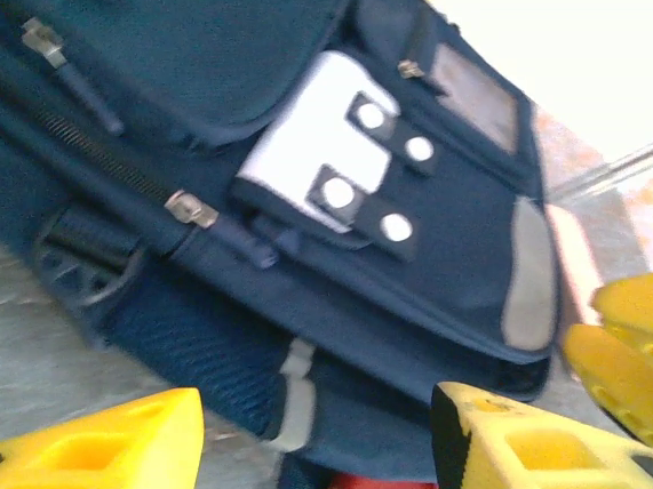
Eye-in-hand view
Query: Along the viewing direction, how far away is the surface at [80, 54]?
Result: 153 mm
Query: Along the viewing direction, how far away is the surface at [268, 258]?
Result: 182 mm
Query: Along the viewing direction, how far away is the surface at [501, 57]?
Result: 584 mm
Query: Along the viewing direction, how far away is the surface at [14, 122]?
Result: 154 mm
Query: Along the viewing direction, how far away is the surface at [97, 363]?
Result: 175 mm
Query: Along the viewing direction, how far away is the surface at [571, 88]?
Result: 636 mm
